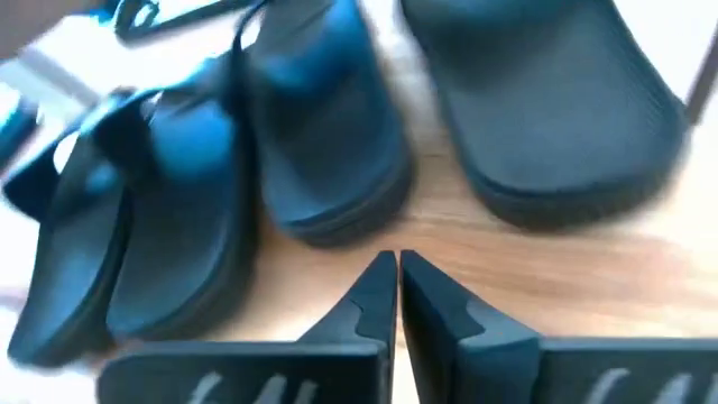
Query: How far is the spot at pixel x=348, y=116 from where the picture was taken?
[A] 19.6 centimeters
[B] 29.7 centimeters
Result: [A]
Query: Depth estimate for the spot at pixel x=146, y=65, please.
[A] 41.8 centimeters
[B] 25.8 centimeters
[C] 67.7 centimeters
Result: [A]
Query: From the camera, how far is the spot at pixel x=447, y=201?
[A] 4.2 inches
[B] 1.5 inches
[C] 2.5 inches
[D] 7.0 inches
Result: [D]
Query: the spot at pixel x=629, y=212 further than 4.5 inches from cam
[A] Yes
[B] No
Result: [A]
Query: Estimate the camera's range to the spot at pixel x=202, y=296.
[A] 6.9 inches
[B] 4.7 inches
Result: [A]
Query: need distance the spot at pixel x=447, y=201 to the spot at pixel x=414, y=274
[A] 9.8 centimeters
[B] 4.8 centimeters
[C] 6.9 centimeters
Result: [A]
